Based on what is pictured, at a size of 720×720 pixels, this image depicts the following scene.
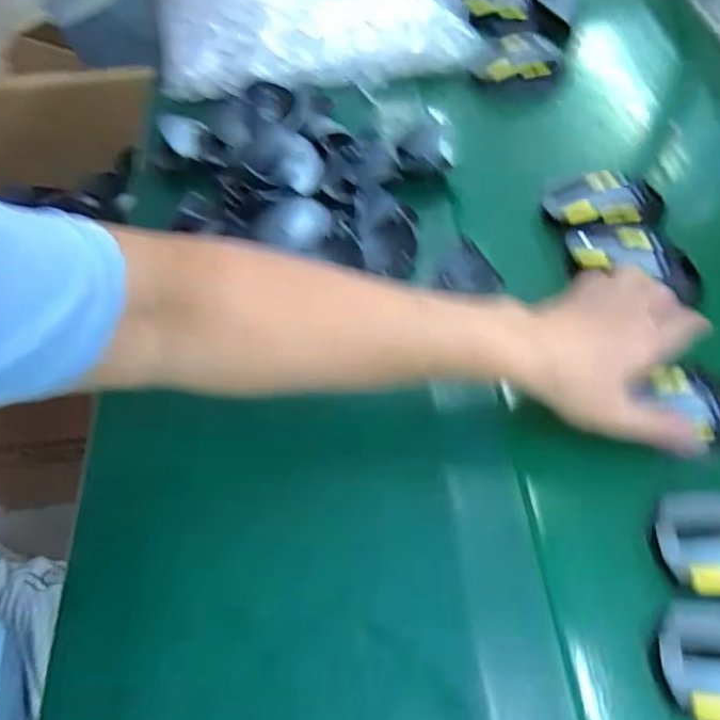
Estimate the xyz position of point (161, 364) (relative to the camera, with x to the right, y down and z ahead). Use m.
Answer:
(-0.110, 0.005, 0.348)

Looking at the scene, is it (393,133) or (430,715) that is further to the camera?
(393,133)

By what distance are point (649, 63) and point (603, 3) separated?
0.185m

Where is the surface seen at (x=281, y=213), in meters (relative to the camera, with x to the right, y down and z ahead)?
(-0.062, -0.118, 0.515)

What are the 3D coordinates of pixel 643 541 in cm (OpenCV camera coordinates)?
(18.8, 12.1, 37.2)

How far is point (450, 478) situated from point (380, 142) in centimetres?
36.7

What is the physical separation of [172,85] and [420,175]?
29.5 centimetres

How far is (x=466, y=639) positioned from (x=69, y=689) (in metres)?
0.231

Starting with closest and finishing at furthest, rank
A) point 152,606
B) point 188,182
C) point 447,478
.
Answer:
1. point 152,606
2. point 447,478
3. point 188,182

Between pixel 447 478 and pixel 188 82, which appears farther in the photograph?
pixel 188 82

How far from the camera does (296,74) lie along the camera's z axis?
0.683m

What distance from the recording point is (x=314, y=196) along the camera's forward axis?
1.835 feet

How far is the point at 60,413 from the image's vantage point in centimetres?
97.5

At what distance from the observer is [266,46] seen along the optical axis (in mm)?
675

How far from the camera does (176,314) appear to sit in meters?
0.339

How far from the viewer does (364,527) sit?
0.389 m

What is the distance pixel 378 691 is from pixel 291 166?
0.433 metres

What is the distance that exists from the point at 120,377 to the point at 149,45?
3.200 ft

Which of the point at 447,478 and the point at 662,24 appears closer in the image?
the point at 447,478

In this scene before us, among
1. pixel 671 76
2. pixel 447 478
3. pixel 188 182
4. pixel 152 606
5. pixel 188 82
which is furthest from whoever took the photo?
pixel 671 76

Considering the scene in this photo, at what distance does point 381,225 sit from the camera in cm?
52.0

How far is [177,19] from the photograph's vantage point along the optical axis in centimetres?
72.2

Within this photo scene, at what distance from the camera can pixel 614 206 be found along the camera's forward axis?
1.747 feet
